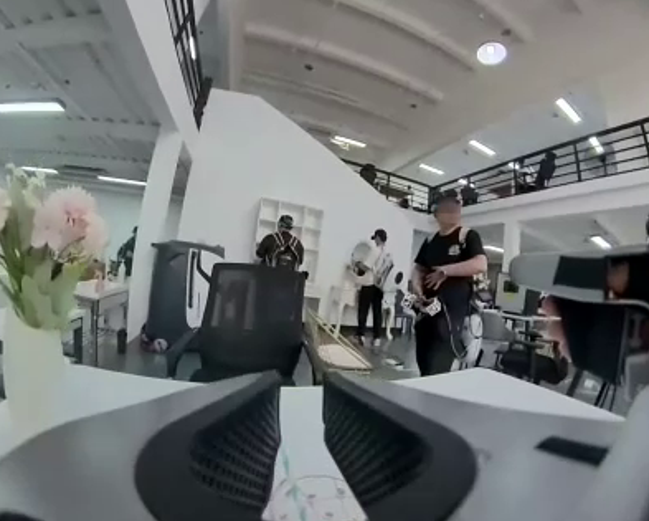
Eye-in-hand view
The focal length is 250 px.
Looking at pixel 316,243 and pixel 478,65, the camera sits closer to pixel 316,243.
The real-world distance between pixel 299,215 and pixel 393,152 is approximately 7.27 m.
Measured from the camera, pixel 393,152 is 9.42 m away.
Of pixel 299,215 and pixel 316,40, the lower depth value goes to pixel 299,215.
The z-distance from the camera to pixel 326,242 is 4.20 m.
